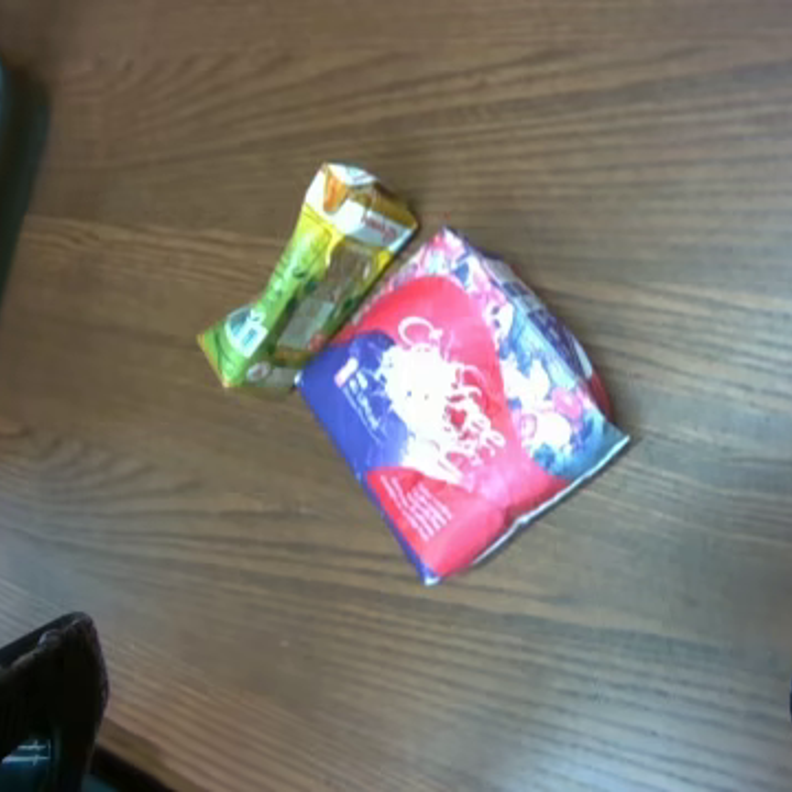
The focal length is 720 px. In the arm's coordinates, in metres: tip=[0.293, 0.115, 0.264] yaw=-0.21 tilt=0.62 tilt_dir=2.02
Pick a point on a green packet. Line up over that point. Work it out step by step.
Green packet: at (355, 227)
Going straight down, the gripper lands at: (672, 489)
Error right in the image ≈ -0.153 m
Error up in the image ≈ 0.133 m
Image right, in the arm's axes = (cos(yaw), sin(yaw)) = (cos(-0.21), sin(-0.21)) = (0.978, -0.208)
Image up, in the arm's axes = (-sin(yaw), cos(yaw)) = (0.208, 0.978)
Move = error right · image right + error up · image up = -0.153 · (0.978, -0.208) + 0.133 · (0.208, 0.978) = (-0.122, 0.162) m
Goal = tip + move = (0.293, 0.115) + (-0.122, 0.162) = (0.171, 0.277) m
Length of the move = √((-0.122)² + 0.162²) = 0.203 m
Already lined up (within 0.02 m)? 0.203 ≥ 0.02, so no
